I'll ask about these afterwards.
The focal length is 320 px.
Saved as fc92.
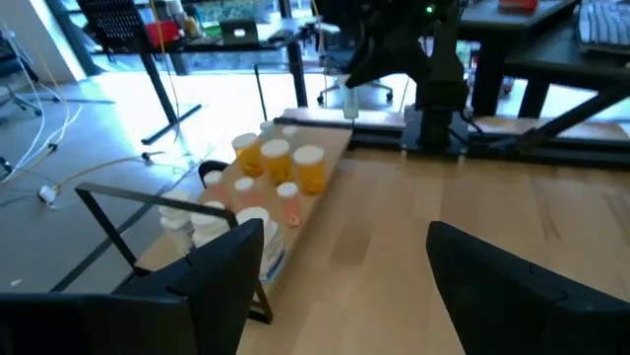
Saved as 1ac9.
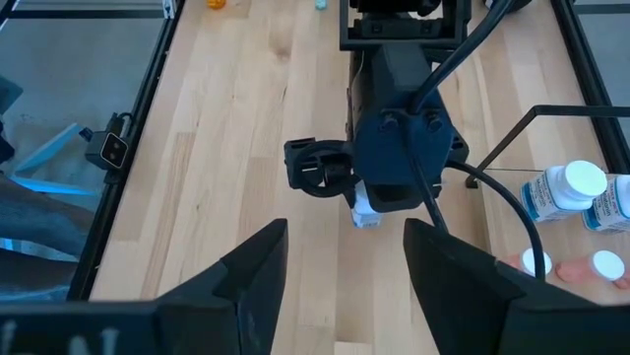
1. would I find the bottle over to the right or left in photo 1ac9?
right
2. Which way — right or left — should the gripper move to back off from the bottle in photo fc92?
right
